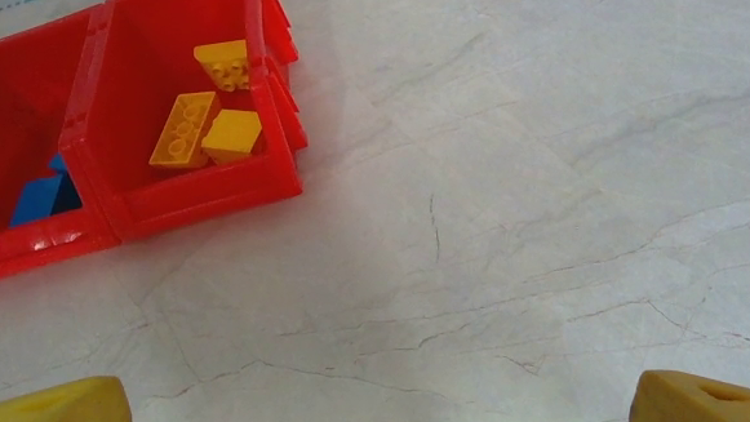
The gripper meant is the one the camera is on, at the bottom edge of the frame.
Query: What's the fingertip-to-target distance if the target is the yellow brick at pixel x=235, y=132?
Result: ~0.263 meters
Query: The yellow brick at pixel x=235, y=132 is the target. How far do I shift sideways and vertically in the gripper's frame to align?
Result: 0.090 meters to the left, 0.026 meters down
